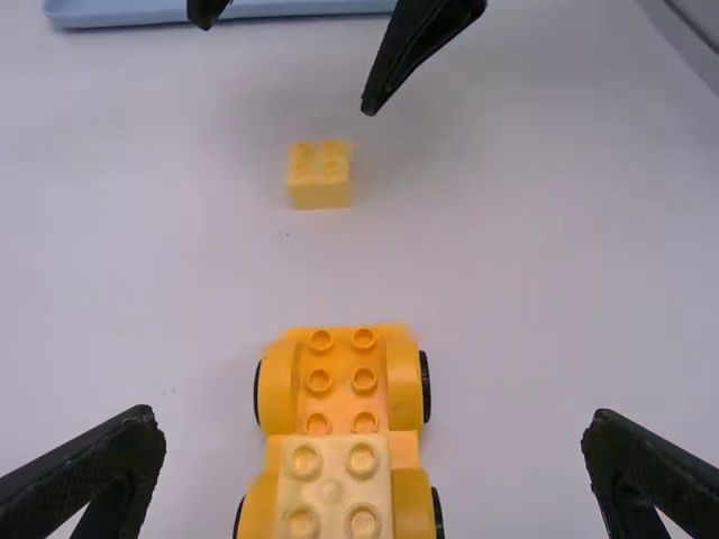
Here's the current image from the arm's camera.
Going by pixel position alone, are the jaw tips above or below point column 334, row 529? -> above
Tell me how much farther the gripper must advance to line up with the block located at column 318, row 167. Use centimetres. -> 16.4
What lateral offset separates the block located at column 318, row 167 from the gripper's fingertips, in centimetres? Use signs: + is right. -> -2.7
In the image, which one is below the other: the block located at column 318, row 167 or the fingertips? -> the fingertips
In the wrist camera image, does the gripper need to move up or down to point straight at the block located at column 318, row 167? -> up
